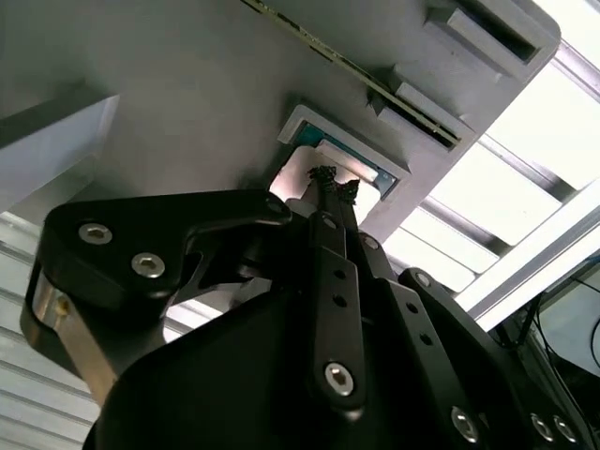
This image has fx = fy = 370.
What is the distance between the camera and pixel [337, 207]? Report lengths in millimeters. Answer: 143mm
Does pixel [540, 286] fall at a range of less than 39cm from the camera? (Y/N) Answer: Y
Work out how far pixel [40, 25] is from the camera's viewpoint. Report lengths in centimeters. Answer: 14.8cm
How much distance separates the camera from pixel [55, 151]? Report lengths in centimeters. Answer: 13.8cm
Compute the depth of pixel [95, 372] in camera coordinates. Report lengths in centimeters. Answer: 6.8cm
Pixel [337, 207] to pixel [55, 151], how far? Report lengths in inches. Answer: 4.3in
